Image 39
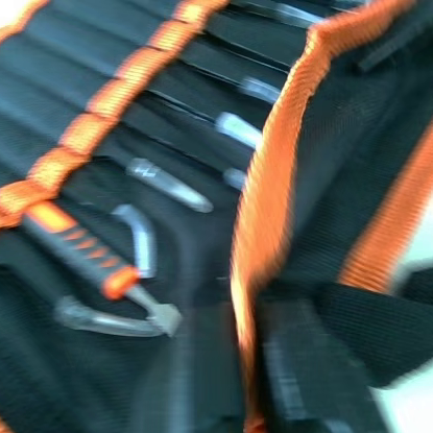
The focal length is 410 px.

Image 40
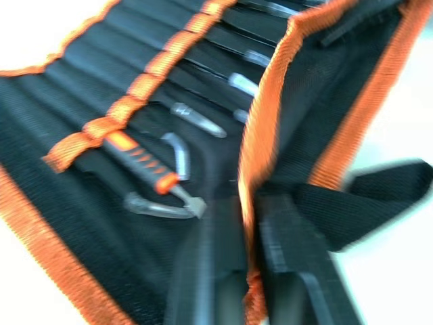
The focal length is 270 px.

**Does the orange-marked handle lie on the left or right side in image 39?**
Left.

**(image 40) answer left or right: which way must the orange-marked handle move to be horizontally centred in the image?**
Right.

